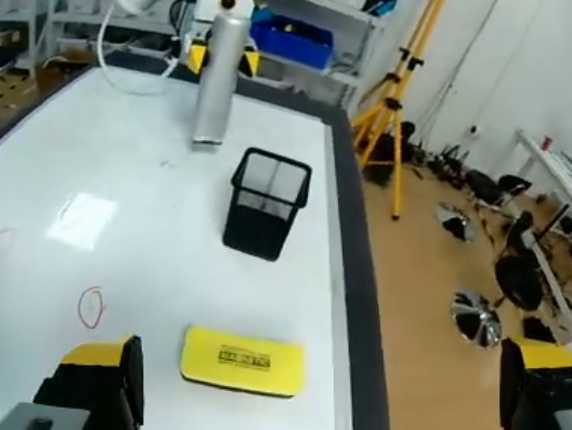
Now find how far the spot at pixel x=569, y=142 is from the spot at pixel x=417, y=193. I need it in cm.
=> Roughly 221.1 cm in a straight line.
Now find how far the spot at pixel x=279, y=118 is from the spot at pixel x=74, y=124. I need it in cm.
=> Roughly 40.9 cm in a straight line.
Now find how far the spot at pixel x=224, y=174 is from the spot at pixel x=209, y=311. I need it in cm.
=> Roughly 22.4 cm in a straight line.
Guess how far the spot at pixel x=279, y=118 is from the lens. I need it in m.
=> It's roughly 0.644 m from the lens.
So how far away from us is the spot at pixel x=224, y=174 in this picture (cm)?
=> Estimated at 46.8 cm.
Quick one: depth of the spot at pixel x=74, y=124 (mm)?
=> Roughly 446 mm from the viewpoint.
